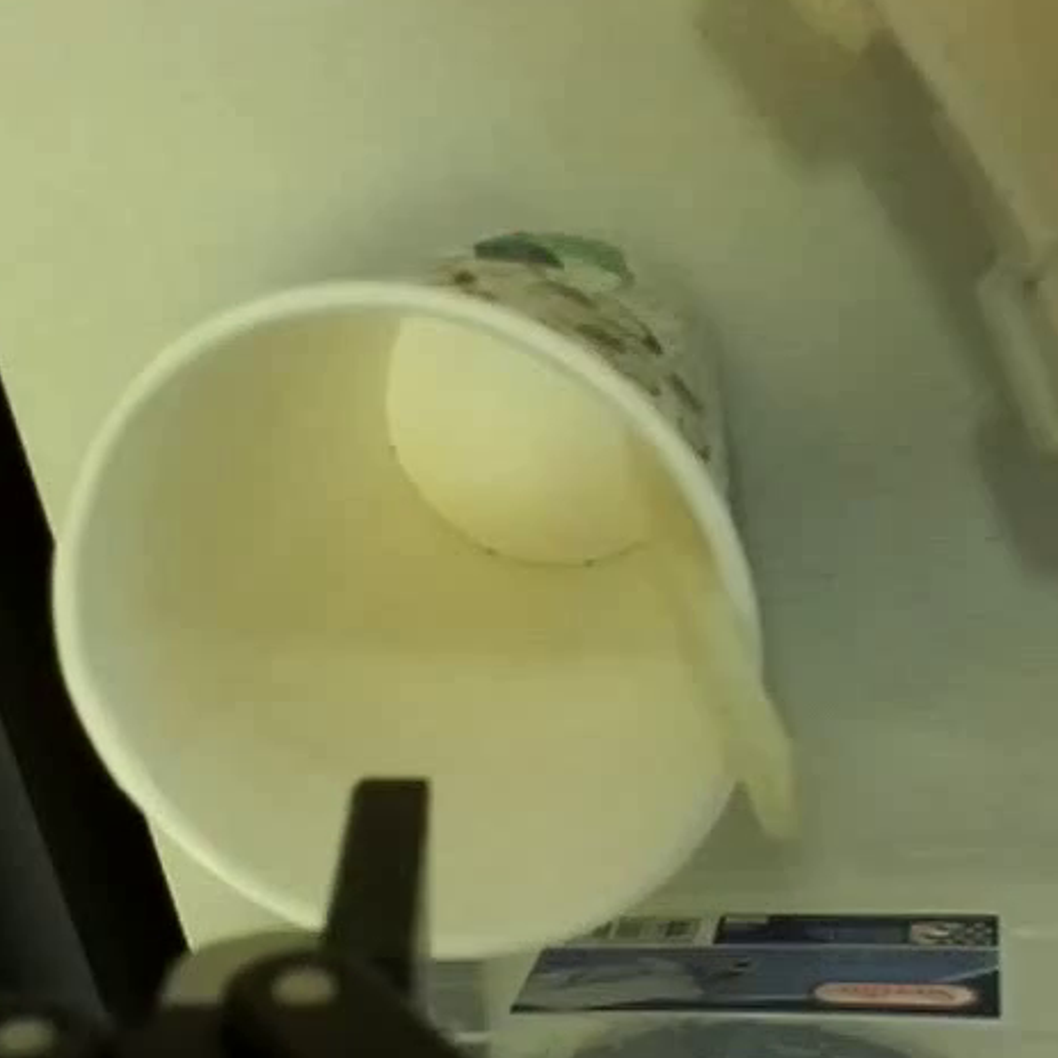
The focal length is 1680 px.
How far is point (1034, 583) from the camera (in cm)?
30.3
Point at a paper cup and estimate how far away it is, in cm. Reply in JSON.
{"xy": [355, 576], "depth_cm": 27.9}
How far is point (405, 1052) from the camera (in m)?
0.110
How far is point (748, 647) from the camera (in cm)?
19.6
